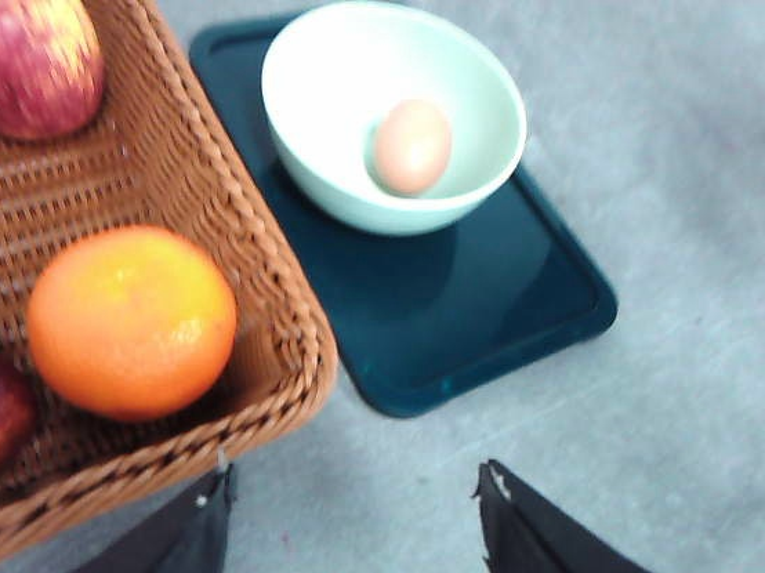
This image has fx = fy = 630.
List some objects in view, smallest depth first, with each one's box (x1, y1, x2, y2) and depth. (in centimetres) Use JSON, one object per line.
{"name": "orange fruit", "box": [26, 226, 236, 421], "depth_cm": 22.4}
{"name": "dark blue tray", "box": [191, 17, 617, 417], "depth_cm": 33.4}
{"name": "brown egg", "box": [373, 99, 452, 195], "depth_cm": 35.0}
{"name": "light green bowl", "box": [261, 1, 526, 235], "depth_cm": 36.2}

